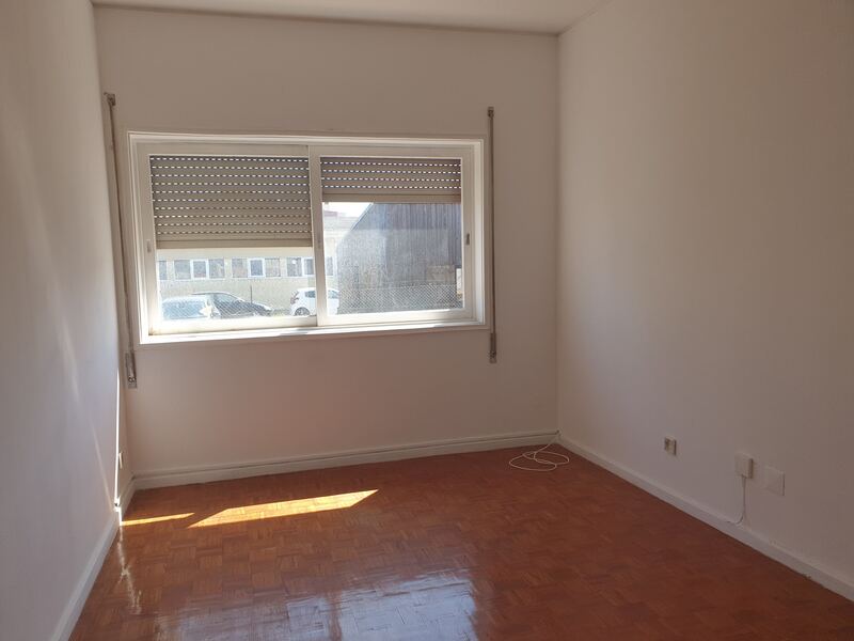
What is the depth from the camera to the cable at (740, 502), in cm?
287.3
